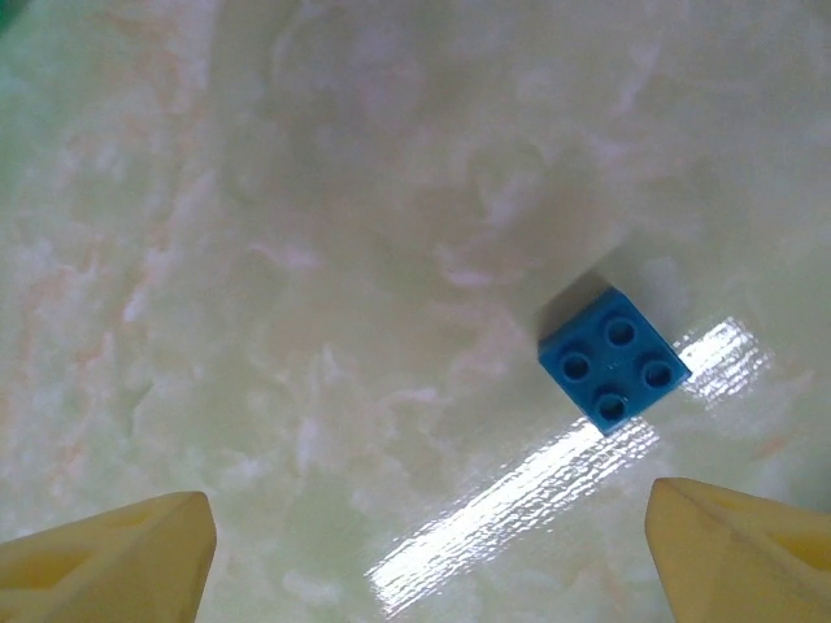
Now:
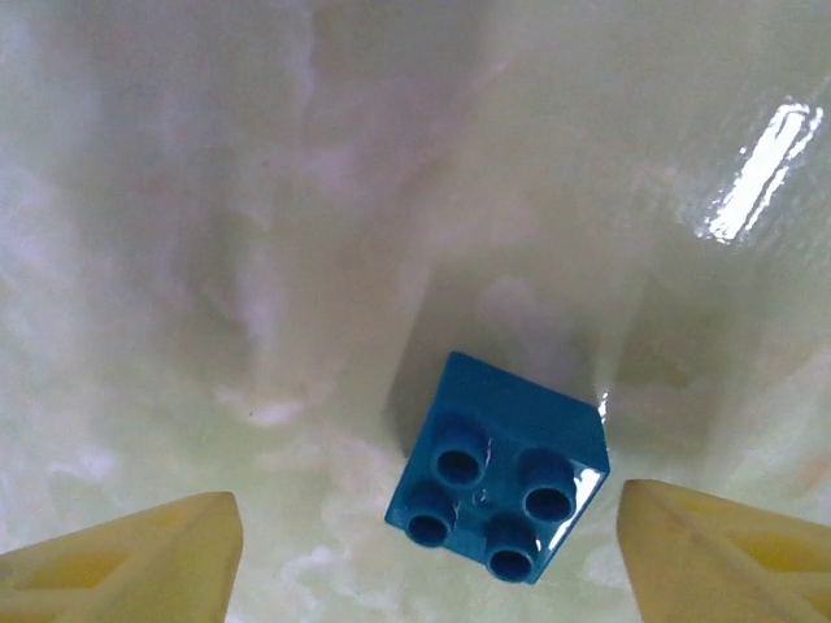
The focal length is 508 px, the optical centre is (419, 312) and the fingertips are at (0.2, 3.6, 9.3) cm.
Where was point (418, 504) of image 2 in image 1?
[575, 352]
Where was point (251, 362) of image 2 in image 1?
[475, 237]
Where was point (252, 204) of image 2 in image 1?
[548, 147]
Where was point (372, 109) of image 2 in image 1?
[651, 135]
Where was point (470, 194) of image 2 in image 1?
[675, 202]
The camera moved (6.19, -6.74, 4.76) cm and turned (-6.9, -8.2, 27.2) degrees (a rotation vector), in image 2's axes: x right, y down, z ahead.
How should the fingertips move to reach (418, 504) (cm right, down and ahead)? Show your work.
Same point in image 1: (575, 352)
Lens distortion: small
Without the rotation = (575, 352) rotated by (6.9, 8.2, -27.2) degrees = (644, 195)
Disparity in y = 195 - 504 = -309 px
Pixels from centre = 195 - 312 = -117 px
Depth = (focal length × move down - pixels from centre × move ahead) / disparity = (508 × (-6.74) - (-117) × 4.76) / (-309) = (-3423.92 - (-556.92)) / (-309) = -2867 / (-309) = 9.3 cm
Right of the camera = (x - centre x) × depth / focal length = (418 - 419) × 9.3 / 508 = 0.0 cm
Down from the camera = (y - centre y) × depth / focal length = (504 - 312) × 9.3 / 508 = 3.5 cm
Offset = (right, down, depth) - fingertips = (0.0, 3.5, 9.3) - (0.2, 3.6, 9.3) = (-0.2, -0.1, 0.0) cm
Between the fingers? yes
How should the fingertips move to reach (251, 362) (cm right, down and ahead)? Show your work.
Same point in image 1: (475, 237)
Lens distortion: small
Without the rotation = (475, 237) rotated by (6.9, 8.2, -27.2) degrees = (492, 137)
Disparity in x = 492 - 251 = 241 px
Pixels from centre = 492 - 419 = 73 px
Depth = (focal length × move right - pixels from centre × move ahead) / disparity = (508 × 6.19 - 73 × 4.76) / 241 = (3144.52 - 347.48) / 241 = 2797.04 / 241 = 11.6 cm
Right of the camera = (x - centre x) × depth / focal length = (251 - 419) × 11.6 / 508 = -3.8 cm
Down from the camera = (y - centre y) × depth / focal length = (362 - 312) × 11.6 / 508 = 1.1 cm
Offset = (right, down, depth) - fingertips = (-3.8, 1.1, 11.6) - (0.2, 3.6, 9.3) = (-4.0, -2.5, 2.3) cm
Between the fingers? no
